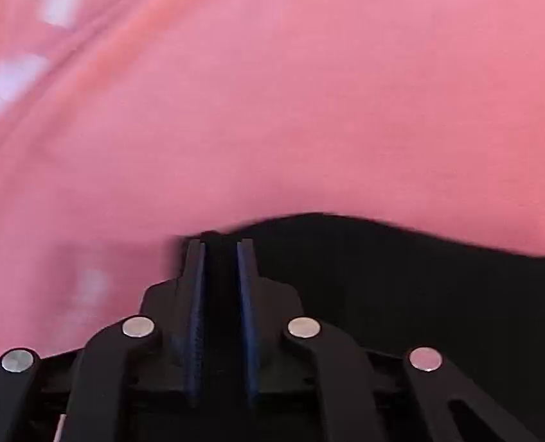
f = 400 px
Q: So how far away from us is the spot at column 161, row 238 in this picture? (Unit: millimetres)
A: Roughly 165 mm from the viewpoint.
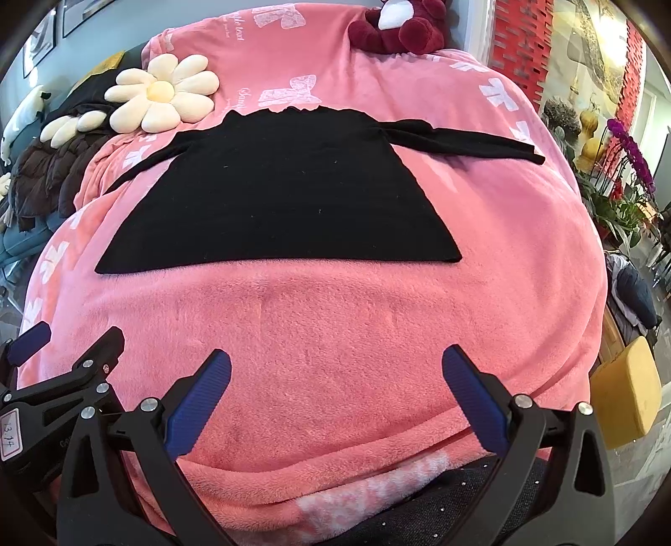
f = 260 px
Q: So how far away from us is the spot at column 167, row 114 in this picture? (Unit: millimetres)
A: Roughly 646 mm from the viewpoint.
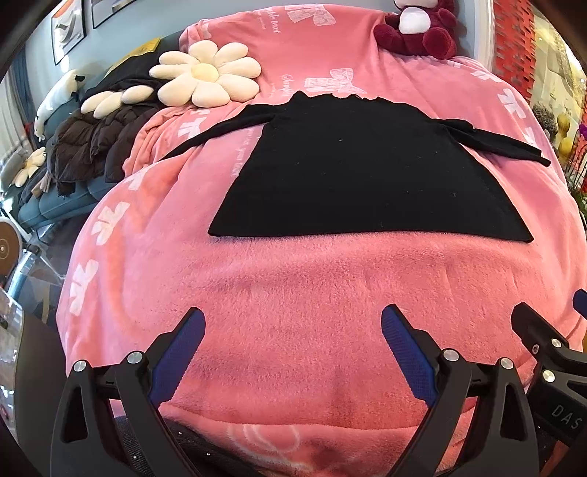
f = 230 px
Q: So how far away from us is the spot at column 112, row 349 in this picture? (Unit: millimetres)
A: Roughly 180 mm from the viewpoint.
